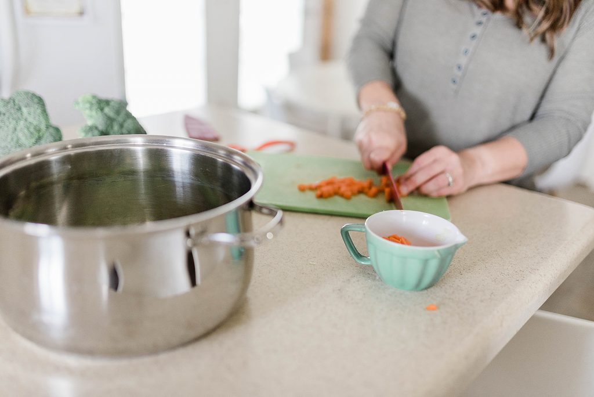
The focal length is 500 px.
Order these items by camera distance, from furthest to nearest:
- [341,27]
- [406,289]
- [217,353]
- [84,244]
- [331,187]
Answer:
[341,27], [331,187], [406,289], [217,353], [84,244]

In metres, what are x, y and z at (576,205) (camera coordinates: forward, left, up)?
(1.01, -0.56, -0.01)

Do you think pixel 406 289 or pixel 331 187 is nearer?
pixel 406 289

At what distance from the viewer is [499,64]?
1148 millimetres

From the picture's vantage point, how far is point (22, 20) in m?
2.02

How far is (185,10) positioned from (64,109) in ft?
3.22

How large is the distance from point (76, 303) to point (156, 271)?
8 cm

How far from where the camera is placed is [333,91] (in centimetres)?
233

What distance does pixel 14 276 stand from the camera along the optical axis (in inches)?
19.4

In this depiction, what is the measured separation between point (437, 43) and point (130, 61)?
6.30 ft

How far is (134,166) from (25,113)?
0.22 m

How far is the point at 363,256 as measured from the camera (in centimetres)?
73

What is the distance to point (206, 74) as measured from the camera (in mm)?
3092

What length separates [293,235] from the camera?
0.82 m

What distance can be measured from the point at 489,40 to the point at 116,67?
6.05 feet

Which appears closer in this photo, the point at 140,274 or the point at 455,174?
the point at 140,274

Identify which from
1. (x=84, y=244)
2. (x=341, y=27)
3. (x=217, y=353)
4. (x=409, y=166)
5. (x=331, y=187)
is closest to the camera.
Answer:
(x=84, y=244)

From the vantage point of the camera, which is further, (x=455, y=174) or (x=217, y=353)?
(x=455, y=174)

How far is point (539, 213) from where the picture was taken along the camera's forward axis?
0.96 metres

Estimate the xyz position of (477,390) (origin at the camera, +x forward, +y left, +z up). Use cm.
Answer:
(85, -30, -32)

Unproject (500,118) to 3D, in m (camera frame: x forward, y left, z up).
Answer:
(1.20, -0.49, 0.19)

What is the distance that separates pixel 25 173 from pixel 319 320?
0.40 metres

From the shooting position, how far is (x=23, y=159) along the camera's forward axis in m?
0.61
